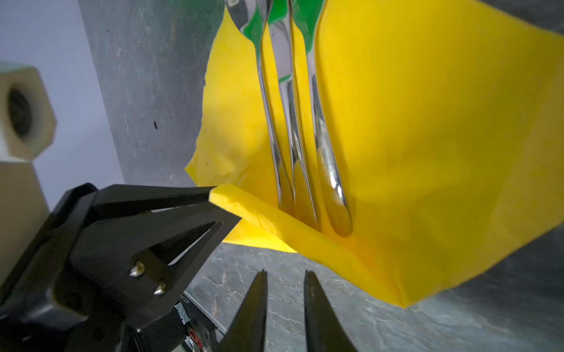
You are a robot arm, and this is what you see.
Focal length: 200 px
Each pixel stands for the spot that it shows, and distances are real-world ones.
straight-line distance the spot at 374,299 to the spot at 436,172 = 8 cm
foreground pick, the spot at 137,157 vs the spot at 453,171 = The spot at 453,171
range to the spot at 374,299 = 12 cm
depth gap the spot at 175,39 vs the spot at 250,112 = 5 cm
distance camera to the spot at 151,52 = 24 cm
true distance the spot at 453,171 to the spot at 137,157 = 46 cm
d(the spot at 175,39, the spot at 151,52) = 7 cm
sensor-to-spot at 436,172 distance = 8 cm
